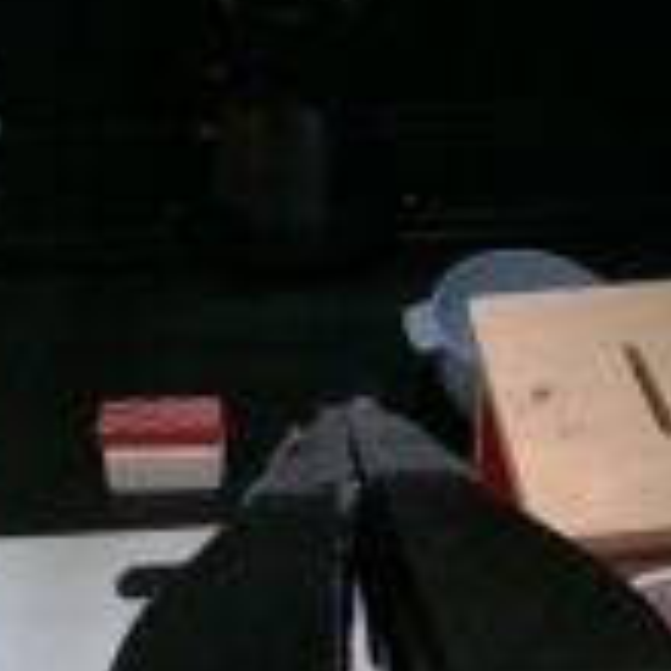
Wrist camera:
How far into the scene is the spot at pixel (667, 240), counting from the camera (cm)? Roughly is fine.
81 centimeters
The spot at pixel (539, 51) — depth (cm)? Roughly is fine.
97 centimeters
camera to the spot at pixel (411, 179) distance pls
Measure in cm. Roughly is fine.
87 centimeters
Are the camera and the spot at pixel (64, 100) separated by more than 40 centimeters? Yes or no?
yes
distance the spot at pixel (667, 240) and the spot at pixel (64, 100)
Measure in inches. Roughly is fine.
23 inches
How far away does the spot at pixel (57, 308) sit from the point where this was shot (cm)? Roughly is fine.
71 centimeters
